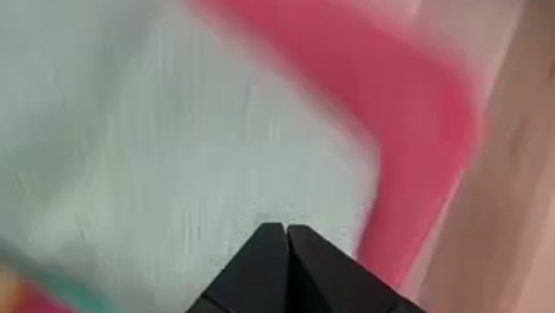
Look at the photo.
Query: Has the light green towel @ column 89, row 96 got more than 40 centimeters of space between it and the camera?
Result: No
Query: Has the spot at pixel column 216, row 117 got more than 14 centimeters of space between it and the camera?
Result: Yes
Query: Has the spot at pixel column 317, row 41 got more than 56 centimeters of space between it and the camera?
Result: No
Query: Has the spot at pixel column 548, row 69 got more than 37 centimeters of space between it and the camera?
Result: No
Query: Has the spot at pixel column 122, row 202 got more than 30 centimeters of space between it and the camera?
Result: No
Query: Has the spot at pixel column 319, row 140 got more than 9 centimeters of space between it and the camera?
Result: Yes
